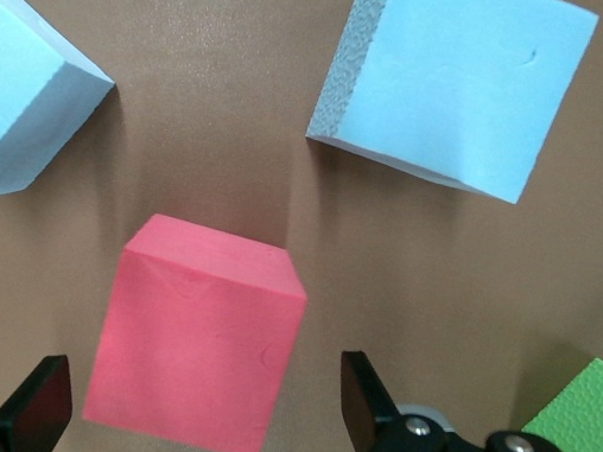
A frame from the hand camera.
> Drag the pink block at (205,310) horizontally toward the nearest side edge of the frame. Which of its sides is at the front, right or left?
left
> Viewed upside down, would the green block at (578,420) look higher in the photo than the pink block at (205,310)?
yes
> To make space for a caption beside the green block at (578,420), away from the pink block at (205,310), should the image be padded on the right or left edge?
right
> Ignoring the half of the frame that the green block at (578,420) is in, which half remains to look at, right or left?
left
